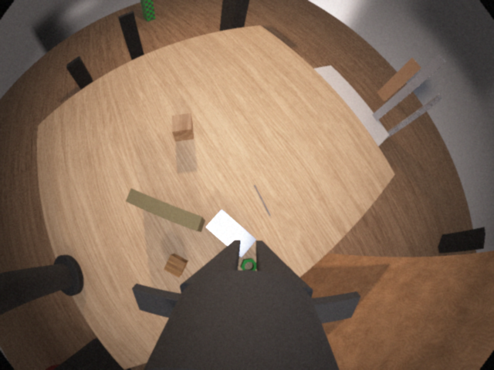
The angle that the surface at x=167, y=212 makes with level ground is 0 degrees.
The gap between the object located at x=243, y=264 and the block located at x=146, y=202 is 9cm.
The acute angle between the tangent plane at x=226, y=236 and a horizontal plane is 0 degrees.
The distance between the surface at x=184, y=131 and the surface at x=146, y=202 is 15cm.
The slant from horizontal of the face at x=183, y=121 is 0 degrees.
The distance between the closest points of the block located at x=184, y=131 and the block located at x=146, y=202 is 13cm.
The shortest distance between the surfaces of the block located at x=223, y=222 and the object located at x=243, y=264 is 1cm.
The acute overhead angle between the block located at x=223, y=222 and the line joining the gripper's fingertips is 38 degrees.
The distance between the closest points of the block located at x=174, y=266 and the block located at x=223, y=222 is 7cm.
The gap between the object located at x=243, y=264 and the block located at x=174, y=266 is 9cm.
